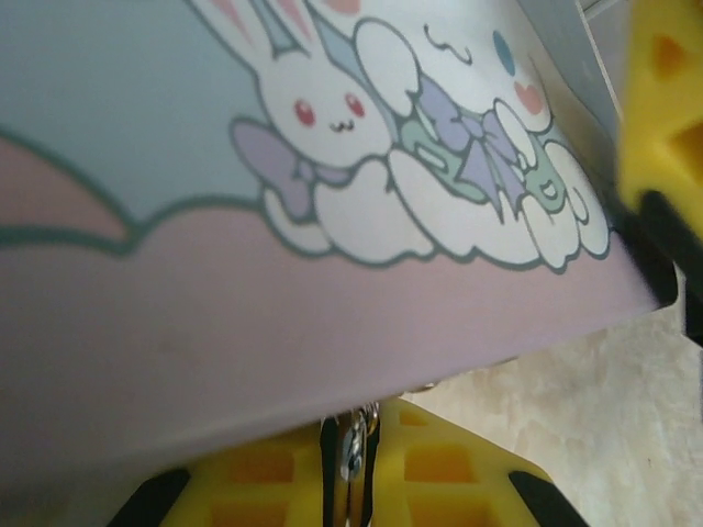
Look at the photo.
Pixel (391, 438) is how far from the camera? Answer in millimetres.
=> Approximately 74 mm.
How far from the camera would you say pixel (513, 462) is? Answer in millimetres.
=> Approximately 66 mm.
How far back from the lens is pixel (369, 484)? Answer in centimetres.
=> Approximately 6.1 cm.
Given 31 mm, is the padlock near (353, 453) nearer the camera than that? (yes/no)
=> No.
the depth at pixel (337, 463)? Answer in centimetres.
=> Approximately 6.6 cm.
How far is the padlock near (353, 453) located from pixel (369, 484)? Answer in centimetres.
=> Approximately 1.0 cm.
